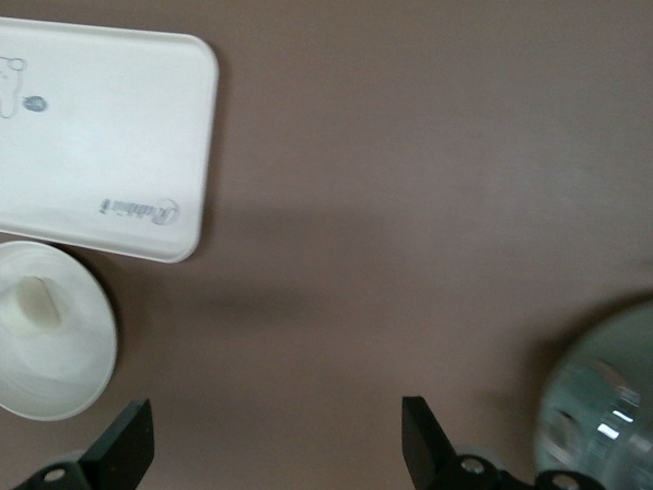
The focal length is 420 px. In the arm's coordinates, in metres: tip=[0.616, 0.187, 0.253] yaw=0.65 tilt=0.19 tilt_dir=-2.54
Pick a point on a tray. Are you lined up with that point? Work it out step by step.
Tray: pixel (82, 123)
Spot straight below the gripper: (341, 284)
Offset right in the image: about -0.265 m
Offset up in the image: about 0.165 m
Image right, in the arm's axes = (cos(yaw), sin(yaw)) = (cos(0.65), sin(0.65)) = (0.796, 0.605)
Image up, in the arm's axes = (-sin(yaw), cos(yaw)) = (-0.605, 0.796)
Move = offset right * image right + offset up * image up = -0.265 * (0.796, 0.605) + 0.165 * (-0.605, 0.796) = (-0.311, -0.029) m
Target = tip + move = (0.616, 0.187) + (-0.311, -0.029) = (0.305, 0.158) m
Length of the move = sqrt((-0.311)^2 + (-0.029)^2) = 0.312 m
Lined up (within 0.02 m)? 0.312 >= 0.02, so no
